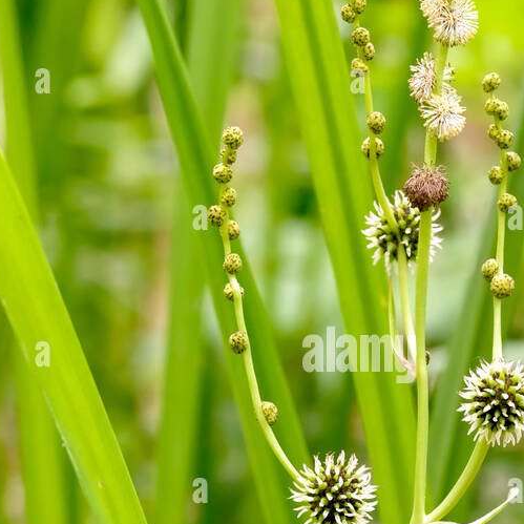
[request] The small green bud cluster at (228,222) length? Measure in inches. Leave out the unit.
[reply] 2.0
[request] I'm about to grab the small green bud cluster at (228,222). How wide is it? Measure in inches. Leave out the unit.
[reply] 0.2
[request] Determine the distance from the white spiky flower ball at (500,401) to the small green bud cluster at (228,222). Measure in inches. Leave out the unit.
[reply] 2.9
